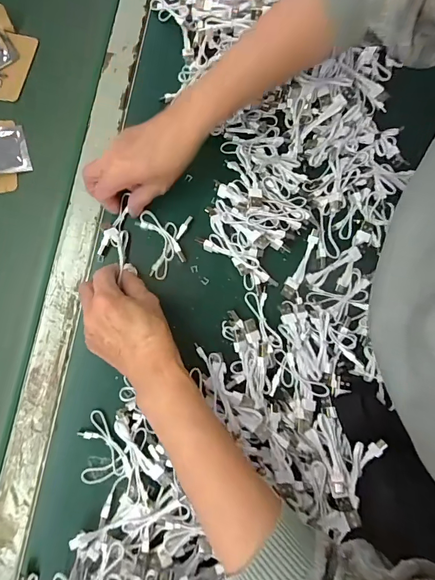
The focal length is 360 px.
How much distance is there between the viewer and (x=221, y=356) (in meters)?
0.409

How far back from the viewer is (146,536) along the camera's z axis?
14.71 inches

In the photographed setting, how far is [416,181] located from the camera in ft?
0.992

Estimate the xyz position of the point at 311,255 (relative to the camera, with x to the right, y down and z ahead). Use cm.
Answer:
(10.0, -4.6, 43.3)

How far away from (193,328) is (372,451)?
7.81 inches

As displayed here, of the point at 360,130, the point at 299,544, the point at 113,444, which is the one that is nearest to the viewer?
the point at 299,544

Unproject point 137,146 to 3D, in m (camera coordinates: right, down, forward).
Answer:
(-0.076, -0.136, 0.315)

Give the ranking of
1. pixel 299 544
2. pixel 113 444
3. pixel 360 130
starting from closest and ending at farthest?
1. pixel 299 544
2. pixel 113 444
3. pixel 360 130

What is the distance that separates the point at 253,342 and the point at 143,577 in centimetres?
22.4

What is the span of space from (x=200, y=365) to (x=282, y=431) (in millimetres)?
99

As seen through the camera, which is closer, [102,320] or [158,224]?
[102,320]

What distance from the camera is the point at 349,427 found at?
1.344ft

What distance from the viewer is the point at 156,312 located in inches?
13.27

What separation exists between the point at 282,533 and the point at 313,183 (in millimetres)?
326

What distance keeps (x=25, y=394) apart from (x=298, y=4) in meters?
0.445

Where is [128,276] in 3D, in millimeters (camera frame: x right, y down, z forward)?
(-96, -18, 372)

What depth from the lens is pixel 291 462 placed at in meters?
0.393

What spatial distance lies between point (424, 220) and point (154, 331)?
0.766 ft

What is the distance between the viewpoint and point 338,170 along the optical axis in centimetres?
42.9

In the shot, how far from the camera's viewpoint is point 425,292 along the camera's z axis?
31.7cm

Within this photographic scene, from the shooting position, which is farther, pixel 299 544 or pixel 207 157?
pixel 207 157

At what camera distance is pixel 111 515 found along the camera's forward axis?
0.377m

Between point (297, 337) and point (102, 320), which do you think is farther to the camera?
point (297, 337)
